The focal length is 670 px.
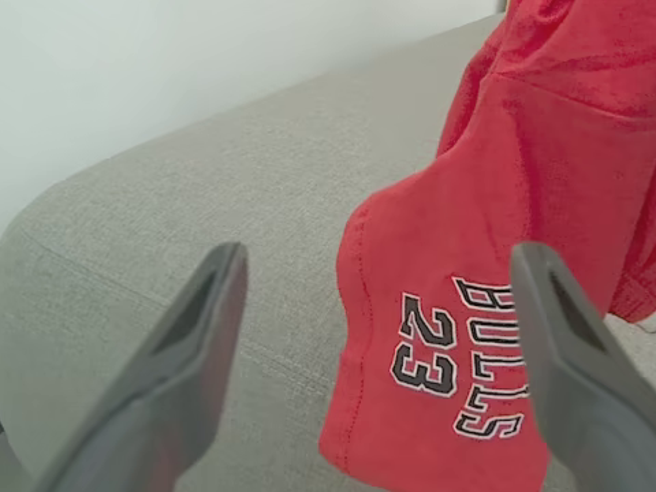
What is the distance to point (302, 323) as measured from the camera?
0.412 metres

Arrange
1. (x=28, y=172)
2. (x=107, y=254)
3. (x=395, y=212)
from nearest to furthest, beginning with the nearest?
1. (x=395, y=212)
2. (x=107, y=254)
3. (x=28, y=172)

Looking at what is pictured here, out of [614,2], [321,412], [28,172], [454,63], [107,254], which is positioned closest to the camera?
[614,2]

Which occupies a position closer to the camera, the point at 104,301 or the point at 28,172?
the point at 104,301

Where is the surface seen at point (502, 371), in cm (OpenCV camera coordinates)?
(6.4, 4.6, 23.9)

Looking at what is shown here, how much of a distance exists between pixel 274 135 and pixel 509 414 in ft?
1.376

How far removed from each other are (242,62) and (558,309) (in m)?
0.811

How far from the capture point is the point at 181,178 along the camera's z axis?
53.3 centimetres

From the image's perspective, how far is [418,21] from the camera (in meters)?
1.210

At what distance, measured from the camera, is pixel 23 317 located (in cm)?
49.2

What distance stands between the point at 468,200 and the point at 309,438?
0.203m

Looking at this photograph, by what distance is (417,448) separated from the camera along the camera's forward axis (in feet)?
0.876

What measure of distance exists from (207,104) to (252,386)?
1.666ft

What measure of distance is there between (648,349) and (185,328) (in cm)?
36.7

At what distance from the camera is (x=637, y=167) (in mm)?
212

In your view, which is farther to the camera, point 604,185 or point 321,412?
point 321,412

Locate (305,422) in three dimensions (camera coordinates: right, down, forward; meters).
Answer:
(-0.012, 0.103, 0.387)

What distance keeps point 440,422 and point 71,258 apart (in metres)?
0.318

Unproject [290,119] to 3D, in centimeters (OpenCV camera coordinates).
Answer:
(-3.5, -12.5, 65.3)

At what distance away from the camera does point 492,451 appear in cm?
25.1

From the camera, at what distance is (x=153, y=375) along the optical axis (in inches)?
3.39

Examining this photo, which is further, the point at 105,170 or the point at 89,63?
the point at 89,63

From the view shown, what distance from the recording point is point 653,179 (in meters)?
0.222
